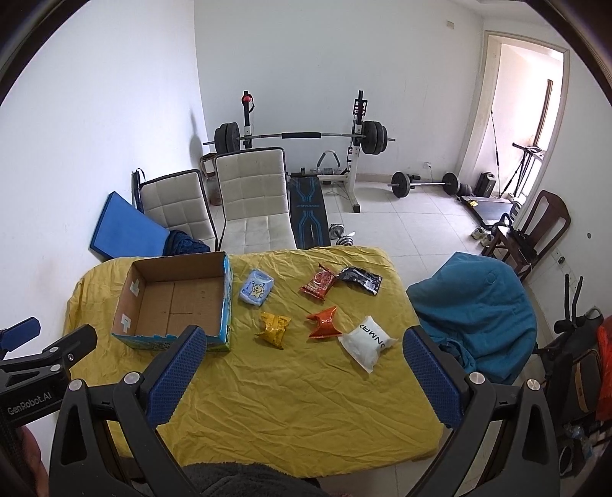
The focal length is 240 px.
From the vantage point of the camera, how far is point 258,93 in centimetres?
173.8

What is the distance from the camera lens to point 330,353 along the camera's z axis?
21.89 inches

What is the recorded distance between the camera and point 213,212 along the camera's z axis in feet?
6.898

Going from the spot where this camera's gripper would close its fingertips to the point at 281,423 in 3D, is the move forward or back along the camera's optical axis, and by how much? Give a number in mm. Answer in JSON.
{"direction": "forward", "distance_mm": 316}

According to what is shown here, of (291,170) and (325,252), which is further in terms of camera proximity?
(291,170)

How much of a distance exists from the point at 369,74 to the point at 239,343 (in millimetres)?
2345

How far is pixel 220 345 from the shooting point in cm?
52.2

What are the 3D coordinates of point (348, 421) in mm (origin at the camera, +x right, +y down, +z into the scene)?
(102, 371, 446)

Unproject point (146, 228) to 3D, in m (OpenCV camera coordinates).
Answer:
(-0.796, -0.166, 0.989)

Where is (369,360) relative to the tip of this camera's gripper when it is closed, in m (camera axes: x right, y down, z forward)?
(0.154, 0.201, 0.380)

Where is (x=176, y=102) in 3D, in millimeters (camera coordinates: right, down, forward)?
(-966, -1202, 1287)

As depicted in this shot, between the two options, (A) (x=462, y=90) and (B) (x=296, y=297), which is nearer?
(B) (x=296, y=297)

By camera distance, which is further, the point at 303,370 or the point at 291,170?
the point at 291,170

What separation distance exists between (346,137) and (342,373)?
2.205 metres

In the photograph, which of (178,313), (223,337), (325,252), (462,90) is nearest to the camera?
(223,337)

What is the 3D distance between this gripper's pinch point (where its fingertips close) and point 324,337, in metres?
0.483

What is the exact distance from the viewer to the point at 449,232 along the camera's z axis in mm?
2009

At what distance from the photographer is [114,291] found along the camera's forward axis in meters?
0.647

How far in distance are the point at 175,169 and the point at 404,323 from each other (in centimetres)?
174.3

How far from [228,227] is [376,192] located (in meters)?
1.732

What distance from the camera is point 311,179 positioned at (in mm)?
2136

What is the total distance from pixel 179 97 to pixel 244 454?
2.108m

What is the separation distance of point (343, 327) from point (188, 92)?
6.938 feet

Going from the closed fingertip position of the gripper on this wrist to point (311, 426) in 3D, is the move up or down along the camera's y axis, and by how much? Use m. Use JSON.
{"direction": "down", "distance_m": 0.343}

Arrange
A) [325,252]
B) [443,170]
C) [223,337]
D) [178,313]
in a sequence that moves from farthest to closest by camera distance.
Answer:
[443,170]
[325,252]
[178,313]
[223,337]

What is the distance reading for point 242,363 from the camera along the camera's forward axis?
0.536 metres

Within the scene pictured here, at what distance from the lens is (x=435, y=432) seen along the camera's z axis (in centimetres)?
39.8
